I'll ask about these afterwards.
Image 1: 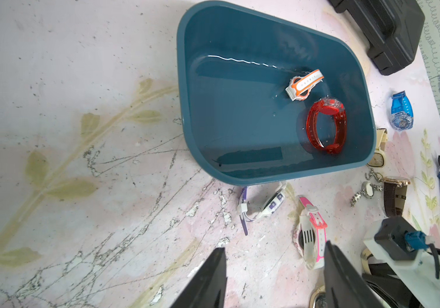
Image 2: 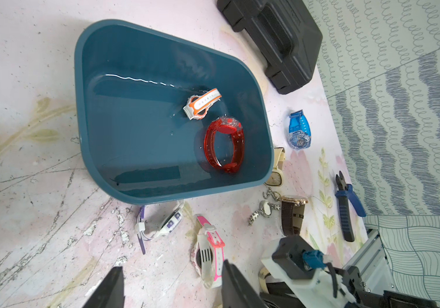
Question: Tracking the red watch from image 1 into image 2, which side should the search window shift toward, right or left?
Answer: Left.

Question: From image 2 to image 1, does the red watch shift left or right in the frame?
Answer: Right.

